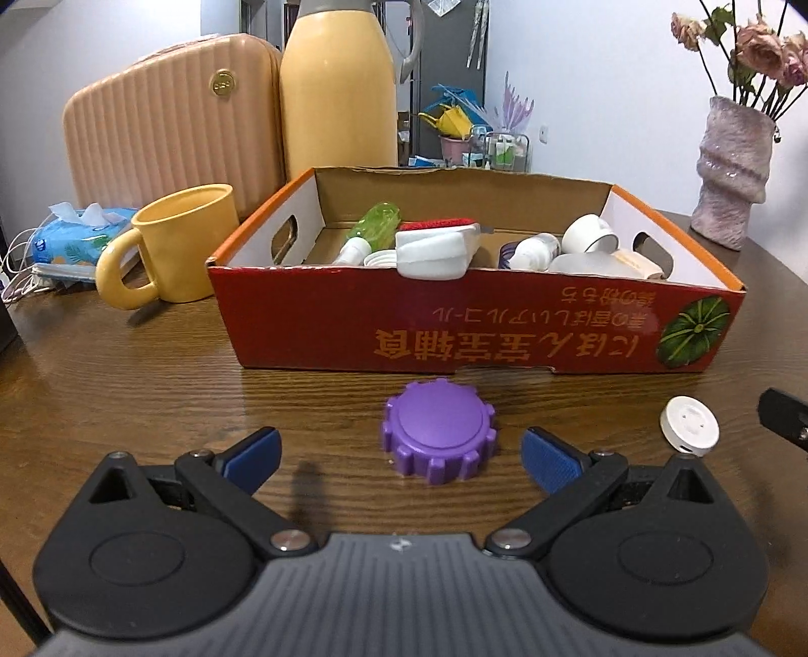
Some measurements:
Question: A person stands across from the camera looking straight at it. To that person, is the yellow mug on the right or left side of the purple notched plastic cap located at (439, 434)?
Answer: Right

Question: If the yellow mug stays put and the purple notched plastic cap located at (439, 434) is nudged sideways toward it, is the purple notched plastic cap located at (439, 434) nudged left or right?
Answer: Left

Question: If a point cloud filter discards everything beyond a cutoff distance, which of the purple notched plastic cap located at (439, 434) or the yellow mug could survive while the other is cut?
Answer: The purple notched plastic cap

